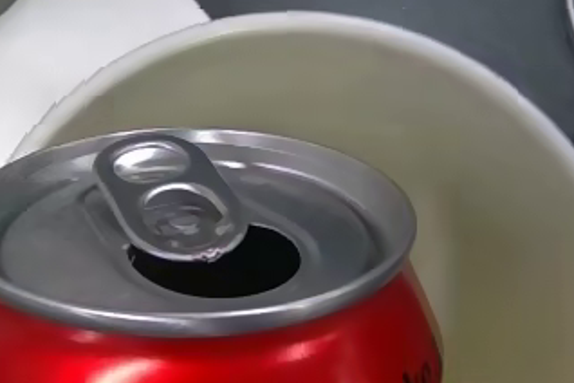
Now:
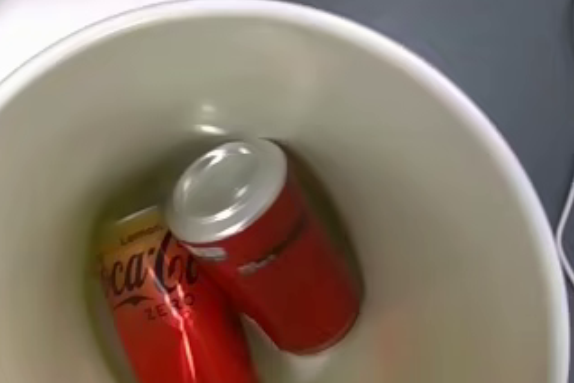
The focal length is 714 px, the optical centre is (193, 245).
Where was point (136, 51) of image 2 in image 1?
[184, 69]
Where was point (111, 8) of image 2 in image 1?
[122, 19]
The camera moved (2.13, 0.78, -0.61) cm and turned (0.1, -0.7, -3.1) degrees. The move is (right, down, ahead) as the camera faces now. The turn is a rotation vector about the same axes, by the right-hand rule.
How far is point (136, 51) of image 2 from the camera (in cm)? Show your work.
Same point in image 1: (184, 69)
Lens distortion: small
Corrected for the turn = (184, 69) rotated by (-0.1, 0.7, 3.1) degrees = (202, 70)
Shift in x = 202 - 136 = 66 px
Pixels from centre = 202 - 193 = 9 px
Depth = (focal length * move right - pixels from centre * move ahead) / shift = (714 * 2.13 - 9 * (-0.61)) / 66 = (1520.82 - (-5.49)) / 66 = 1526.31 / 66 = 23.1 cm
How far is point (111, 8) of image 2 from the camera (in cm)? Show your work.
Same point in image 1: (122, 19)
Lens distortion: small
Corrected for the turn = (122, 19) rotated by (-0.1, 0.7, 3.1) degrees = (143, 17)
Shift in x = 143 - 111 = 32 px
Pixels from centre = 143 - 193 = -50 px
Depth = (focal length * move right - pixels from centre * move ahead) / shift = (714 * 2.13 - (-50) * (-0.61)) / 32 = (1520.82 - 30.5) / 32 = 1490.32 / 32 = 46.6 cm
